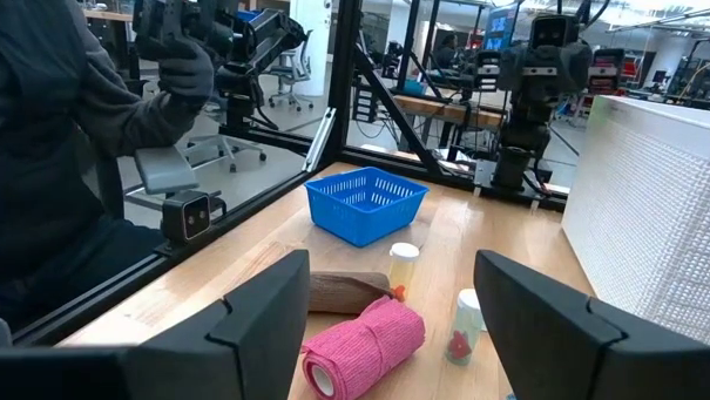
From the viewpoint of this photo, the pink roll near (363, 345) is 26.0 centimetres away.
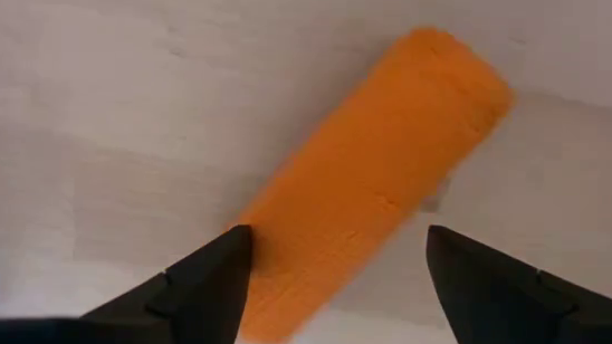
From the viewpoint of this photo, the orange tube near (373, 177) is 9.9 centimetres away.
